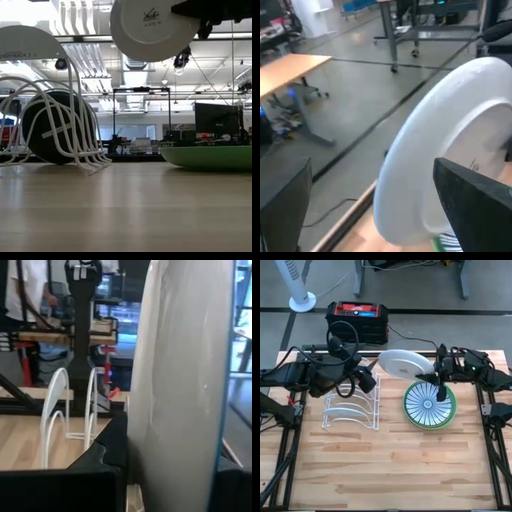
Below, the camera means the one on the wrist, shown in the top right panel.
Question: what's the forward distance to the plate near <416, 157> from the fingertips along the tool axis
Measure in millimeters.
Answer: 50 millimeters along the approach axis.

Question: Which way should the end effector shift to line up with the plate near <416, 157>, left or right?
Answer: From what I can see, right.

